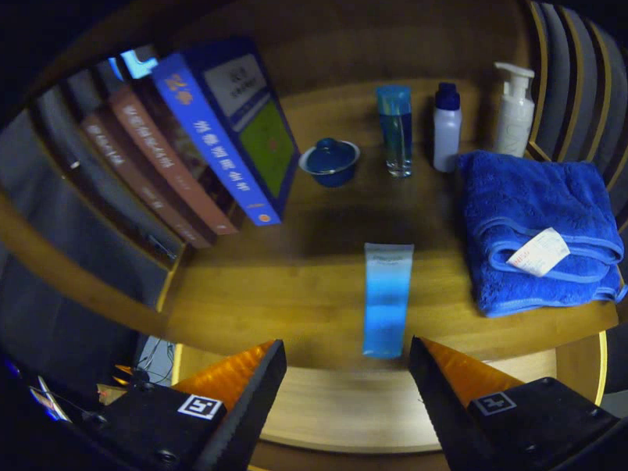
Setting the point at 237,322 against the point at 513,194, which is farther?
the point at 237,322

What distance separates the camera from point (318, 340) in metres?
0.21

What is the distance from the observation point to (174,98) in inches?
7.01

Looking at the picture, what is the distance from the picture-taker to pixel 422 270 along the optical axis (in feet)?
0.73

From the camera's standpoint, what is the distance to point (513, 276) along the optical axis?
151 millimetres

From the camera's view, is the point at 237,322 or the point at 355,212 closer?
the point at 237,322

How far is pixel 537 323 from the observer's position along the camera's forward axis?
14.8 cm

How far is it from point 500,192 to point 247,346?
10.81 inches

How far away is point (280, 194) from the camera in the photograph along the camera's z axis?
32.6cm

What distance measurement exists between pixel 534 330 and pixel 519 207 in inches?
5.01

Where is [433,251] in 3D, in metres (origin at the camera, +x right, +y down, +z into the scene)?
(0.117, 0.017, 0.233)

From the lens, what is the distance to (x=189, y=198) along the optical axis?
0.28 meters

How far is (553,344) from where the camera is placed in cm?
12.7

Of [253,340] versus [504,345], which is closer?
[504,345]

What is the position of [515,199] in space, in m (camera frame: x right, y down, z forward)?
(0.156, -0.035, 0.154)

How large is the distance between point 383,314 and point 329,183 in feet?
0.67

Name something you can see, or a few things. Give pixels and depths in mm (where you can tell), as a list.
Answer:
- lidded blue bowl [329,161]: 315 mm
- blue tube [387,299]: 214 mm
- pump bottle [515,110]: 172 mm
- small white bottle [446,126]: 219 mm
- clear blue glass [395,130]
- pulled-out drawer [342,415]

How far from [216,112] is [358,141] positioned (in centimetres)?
21.9
